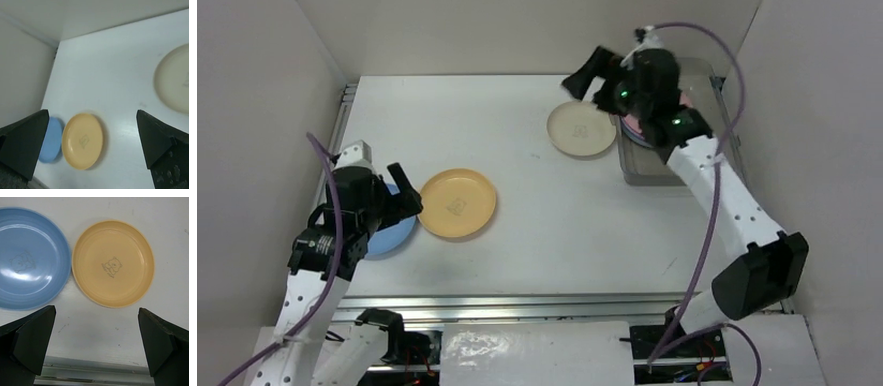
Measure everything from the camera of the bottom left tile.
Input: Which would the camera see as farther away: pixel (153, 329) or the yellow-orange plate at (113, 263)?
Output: The yellow-orange plate at (113, 263), by depth.
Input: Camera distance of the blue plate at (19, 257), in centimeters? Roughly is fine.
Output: About 32 centimeters.
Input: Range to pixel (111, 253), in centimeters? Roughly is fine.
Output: That's 37 centimeters.
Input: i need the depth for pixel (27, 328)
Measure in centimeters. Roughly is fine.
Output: Roughly 10 centimeters.
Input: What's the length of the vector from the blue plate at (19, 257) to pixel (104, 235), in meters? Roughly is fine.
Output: Somewhere around 0.19 meters.
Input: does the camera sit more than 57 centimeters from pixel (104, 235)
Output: No.
